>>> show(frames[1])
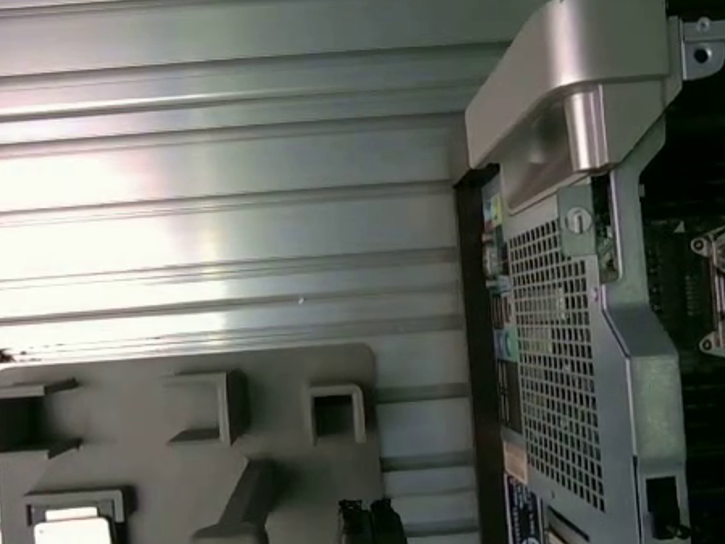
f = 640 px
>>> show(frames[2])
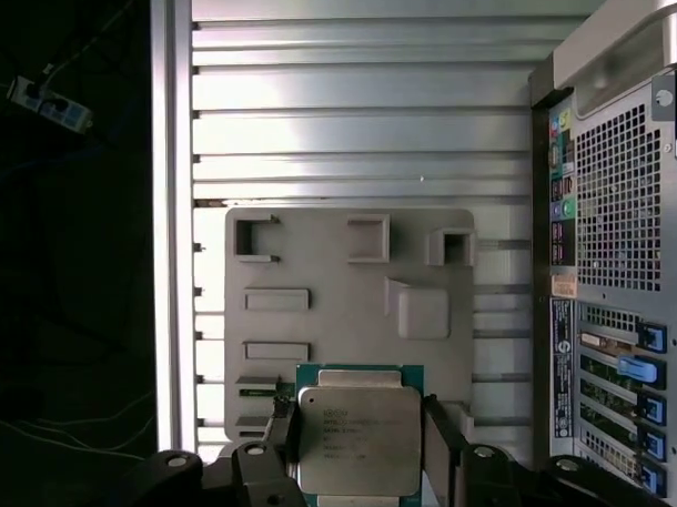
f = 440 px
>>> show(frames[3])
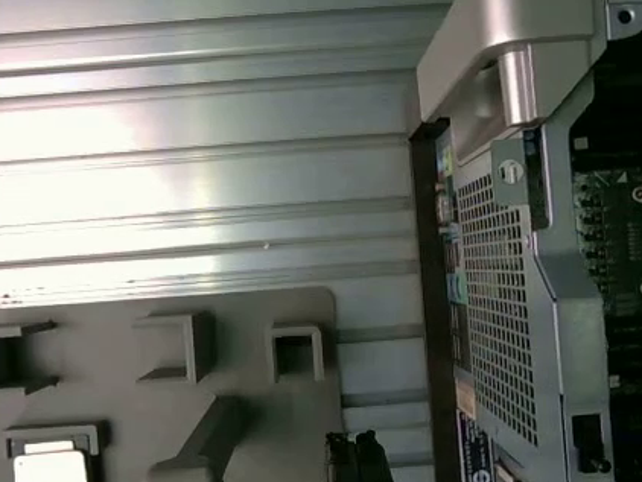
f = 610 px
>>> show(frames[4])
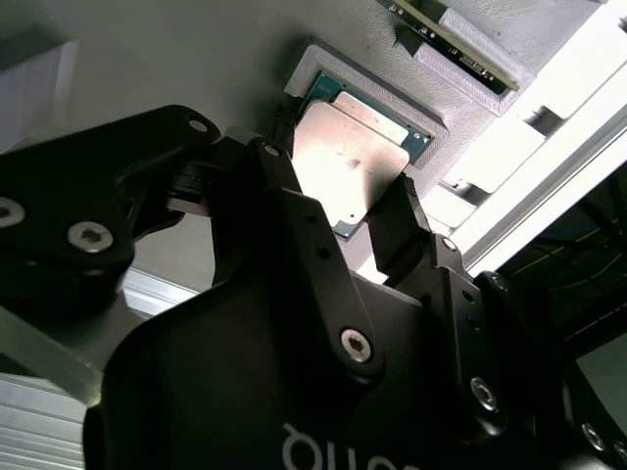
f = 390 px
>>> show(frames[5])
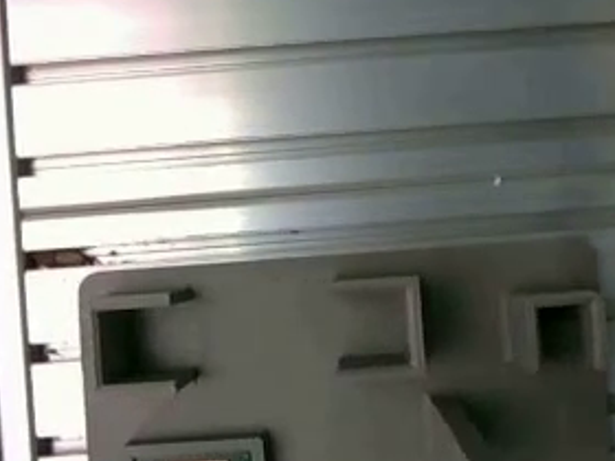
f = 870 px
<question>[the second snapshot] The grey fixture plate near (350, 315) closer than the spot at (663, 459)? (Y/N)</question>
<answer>N.</answer>
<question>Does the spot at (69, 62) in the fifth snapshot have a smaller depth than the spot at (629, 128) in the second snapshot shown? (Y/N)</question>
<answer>N.</answer>
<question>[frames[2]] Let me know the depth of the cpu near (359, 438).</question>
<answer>14.9 centimeters.</answer>
